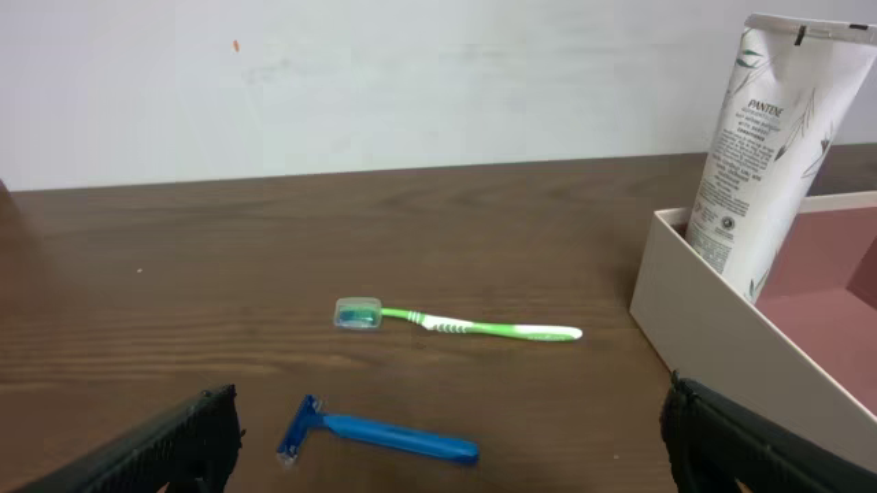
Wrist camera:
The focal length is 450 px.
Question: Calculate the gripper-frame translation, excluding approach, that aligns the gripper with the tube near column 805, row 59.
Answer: 17.4 cm to the right and 6.0 cm up

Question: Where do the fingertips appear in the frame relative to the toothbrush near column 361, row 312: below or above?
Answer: below

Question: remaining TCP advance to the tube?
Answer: 15.8 cm

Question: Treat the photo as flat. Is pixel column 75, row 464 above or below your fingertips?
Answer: below

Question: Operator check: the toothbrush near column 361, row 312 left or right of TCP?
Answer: left

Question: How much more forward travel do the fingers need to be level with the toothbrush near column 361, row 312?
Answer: 21.6 cm

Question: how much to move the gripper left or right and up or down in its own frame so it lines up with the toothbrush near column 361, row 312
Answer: 6.2 cm to the left and 12.4 cm down

